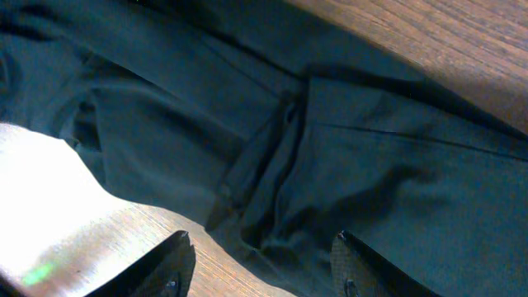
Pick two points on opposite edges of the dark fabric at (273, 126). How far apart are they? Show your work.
True size ≈ 19.0 cm
Edge pixels: (212, 235), (331, 26)
Apparent size = sqrt((331 - 212)^2 + (235 - 26)^2) = 241 px
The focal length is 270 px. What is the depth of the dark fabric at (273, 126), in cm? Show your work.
Distance = focal length * true size / apparent size = 270 * 19.0 / 241 = 21.3 cm
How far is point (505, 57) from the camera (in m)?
0.151
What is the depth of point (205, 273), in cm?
25.3
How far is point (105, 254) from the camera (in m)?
0.292
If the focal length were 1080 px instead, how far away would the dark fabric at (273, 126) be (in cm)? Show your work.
Distance = focal length * true size / apparent size = 1080 * 19.0 / 241 = 85.1 cm
